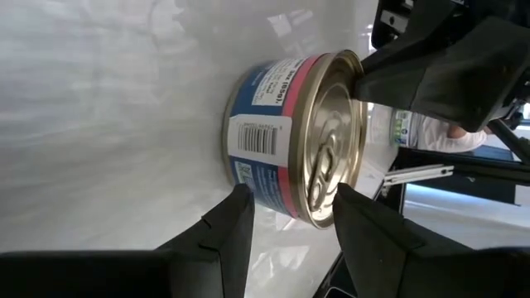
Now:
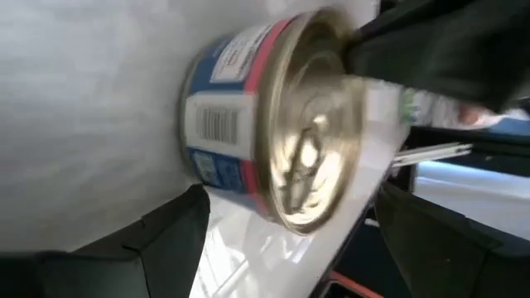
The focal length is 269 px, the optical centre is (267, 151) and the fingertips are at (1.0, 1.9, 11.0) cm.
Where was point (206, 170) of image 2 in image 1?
[245, 175]
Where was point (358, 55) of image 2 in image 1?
[361, 85]
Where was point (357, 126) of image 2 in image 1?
[359, 143]
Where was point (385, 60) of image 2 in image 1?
[384, 89]
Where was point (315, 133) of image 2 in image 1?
[329, 147]
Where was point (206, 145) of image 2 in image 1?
[247, 155]
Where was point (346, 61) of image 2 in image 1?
[353, 90]
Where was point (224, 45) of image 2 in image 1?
[262, 76]
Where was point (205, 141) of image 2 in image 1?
[246, 152]
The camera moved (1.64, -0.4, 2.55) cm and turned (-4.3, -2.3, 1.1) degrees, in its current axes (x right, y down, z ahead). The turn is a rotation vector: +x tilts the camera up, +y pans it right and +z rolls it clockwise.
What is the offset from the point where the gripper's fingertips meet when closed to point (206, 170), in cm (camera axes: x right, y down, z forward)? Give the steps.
Match in image 1: (245, 175)
Lens distortion: small
With the camera's turn undone = (245, 175) rotated by (4.3, 2.3, -1.1) degrees = (256, 155)
Parallax in x = 256 − 206 = 50 px
Pixels from centre = 256 − 267 = -11 px
Depth = (focal length × move right − pixels from centre × move ahead) ÷ parallax = (269 × 1.64 − (-11) × 2.55) ÷ 50 = (441.16 − (-28.05)) ÷ 50 = 469.21 ÷ 50 = 9.4 cm
Right of the camera = (x − centre x) × depth ÷ focal length = (206 − 267) × 9.4 ÷ 269 = -2.1 cm
Down from the camera = (y − centre y) × depth ÷ focal length = (170 − 151) × 9.4 ÷ 269 = 0.7 cm
Offset = (right, down, depth) − fingertips = (-2.1, 0.7, 9.4) − (1.0, 1.9, 11.0) = (-3.1, -1.2, -1.6) cm
Between the fingers? maybe
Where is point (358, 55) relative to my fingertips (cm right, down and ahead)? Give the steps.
Match in image 1: (361, 85)
Lens distortion: small
With the camera's turn undone = (361, 85) rotated by (4.3, 2.3, -1.1) degrees = (374, 60)
Parallax in x = 374 − 358 = 16 px
Pixels from centre = 374 − 267 = 107 px
Depth = (focal length × move right − pixels from centre × move ahead) ÷ parallax = (269 × 1.64 − 107 × 2.55) ÷ 16 = (441.16 − 272.85) ÷ 16 = 168.31 ÷ 16 = 10.5 cm
Right of the camera = (x − centre x) × depth ÷ focal length = (358 − 267) × 10.5 ÷ 269 = 3.6 cm
Down from the camera = (y − centre y) × depth ÷ focal length = (55 − 151) × 10.5 ÷ 269 = -3.7 cm
Offset = (right, down, depth) − fingertips = (3.6, -3.7, 10.5) − (1.0, 1.9, 11.0) = (2.6, -5.6, -0.5) cm
Between the fingers? no
